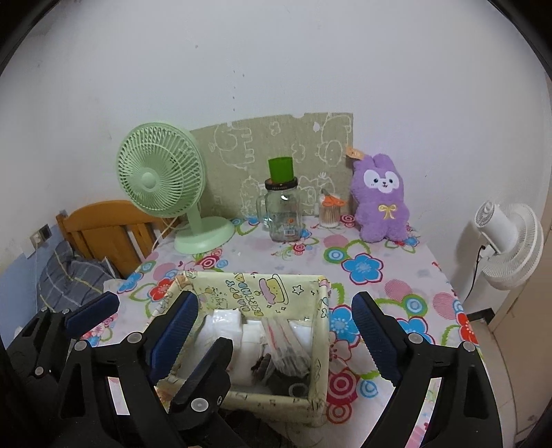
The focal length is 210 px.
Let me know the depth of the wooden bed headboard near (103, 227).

720 mm

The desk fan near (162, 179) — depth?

356 mm

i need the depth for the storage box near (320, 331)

182 mm

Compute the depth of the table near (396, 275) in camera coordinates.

346 mm

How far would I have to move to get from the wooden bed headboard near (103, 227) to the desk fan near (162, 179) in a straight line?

659 mm

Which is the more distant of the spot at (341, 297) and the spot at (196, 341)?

The spot at (341, 297)

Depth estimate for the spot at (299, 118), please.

471 mm

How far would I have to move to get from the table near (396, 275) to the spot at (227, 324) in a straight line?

306 mm

